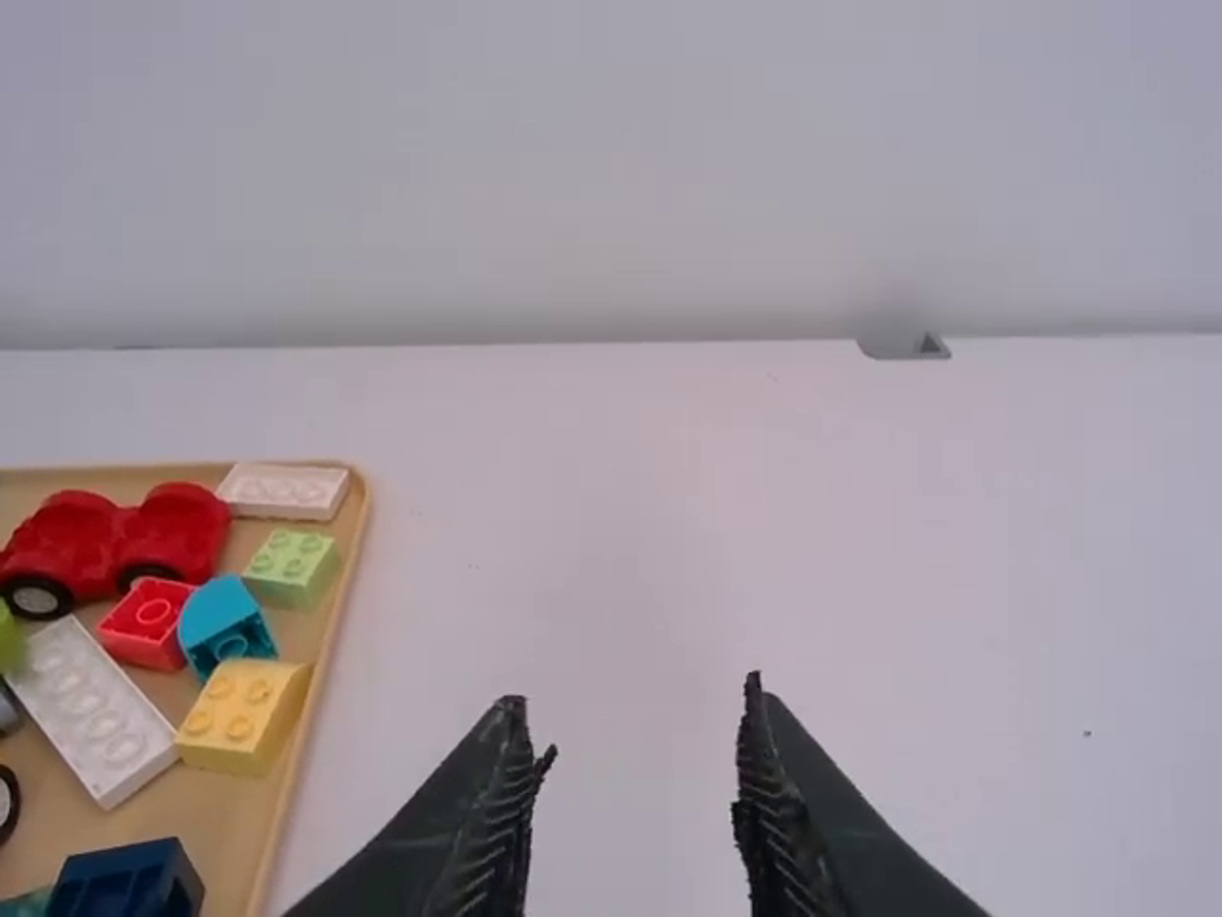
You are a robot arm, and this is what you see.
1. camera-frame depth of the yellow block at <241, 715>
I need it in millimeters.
284 mm
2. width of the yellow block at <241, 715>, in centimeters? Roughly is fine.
4 cm
